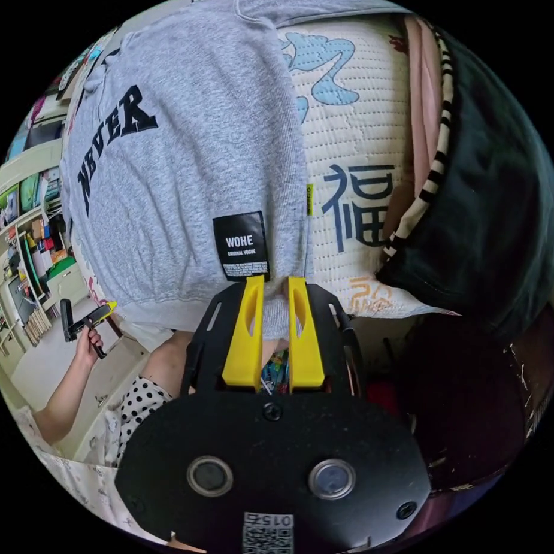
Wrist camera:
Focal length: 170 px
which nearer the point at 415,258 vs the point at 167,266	The point at 415,258.
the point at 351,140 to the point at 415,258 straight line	12.3 cm.
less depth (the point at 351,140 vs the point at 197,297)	The point at 351,140.
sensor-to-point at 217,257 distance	19.0 cm.
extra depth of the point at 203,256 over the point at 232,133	6.3 cm.
